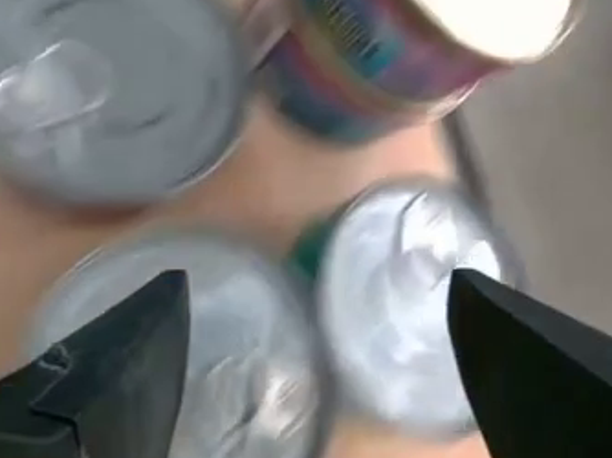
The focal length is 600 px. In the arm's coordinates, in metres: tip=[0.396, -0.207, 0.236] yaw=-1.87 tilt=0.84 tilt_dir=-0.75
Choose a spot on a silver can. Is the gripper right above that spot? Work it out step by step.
Silver can: at (99, 63)
Spot straight below the gripper: (216, 343)
Error right in the picture ≈ -0.039 m
Error up in the picture ≈ 0.074 m
Picture right, in the arm's axes = (cos(yaw), sin(yaw)) = (cos(-1.87), sin(-1.87)) = (-0.295, -0.956)
Picture up, in the arm's axes = (-sin(yaw), cos(yaw)) = (0.956, -0.295)
Move = error right × picture right + error up × picture up = -0.039 × (-0.295, -0.956) + 0.074 × (0.956, -0.295) = (0.082, 0.015) m
New position = tip + move = (0.396, -0.207) + (0.082, 0.015) = (0.478, -0.192) m
Distance to move = √(0.082² + 0.015²) = 0.083 m
Lined up (within 0.02 m)? 0.083 ≥ 0.02, so no
